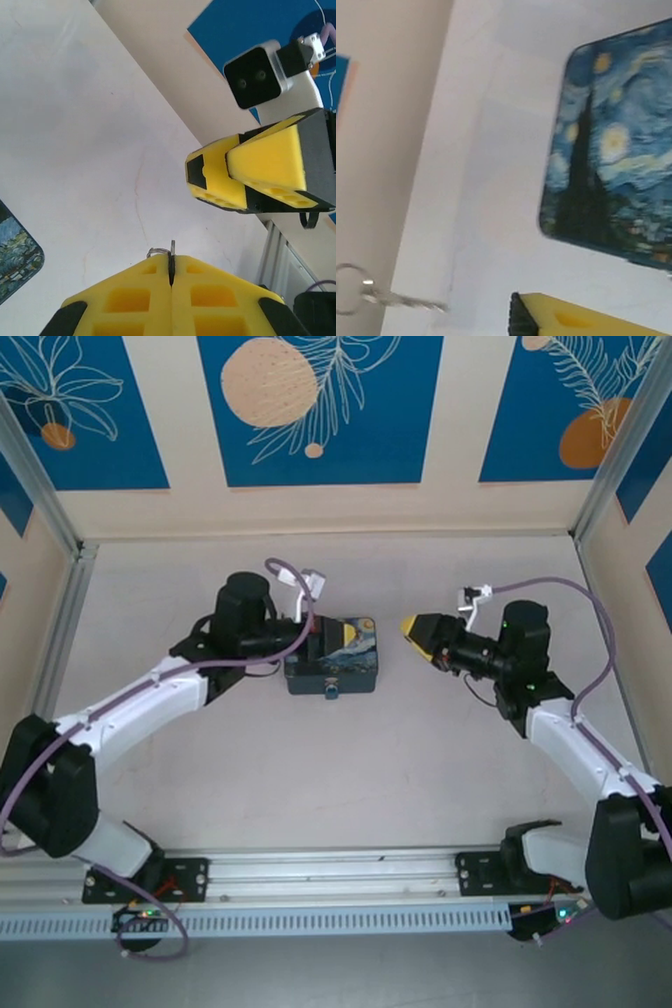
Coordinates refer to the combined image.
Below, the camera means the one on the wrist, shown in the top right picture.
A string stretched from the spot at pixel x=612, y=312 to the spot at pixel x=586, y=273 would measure 1.5 inches.
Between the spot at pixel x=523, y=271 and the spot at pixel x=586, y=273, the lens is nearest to the spot at pixel x=586, y=273.
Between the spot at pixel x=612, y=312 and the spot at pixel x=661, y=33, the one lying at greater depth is the spot at pixel x=612, y=312.
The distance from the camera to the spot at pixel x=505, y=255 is 20.0 inches.
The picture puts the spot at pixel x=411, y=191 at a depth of 33.6 inches.
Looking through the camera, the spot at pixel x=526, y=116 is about 20.9 inches away.
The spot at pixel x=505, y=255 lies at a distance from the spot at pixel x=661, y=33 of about 11.4 inches.
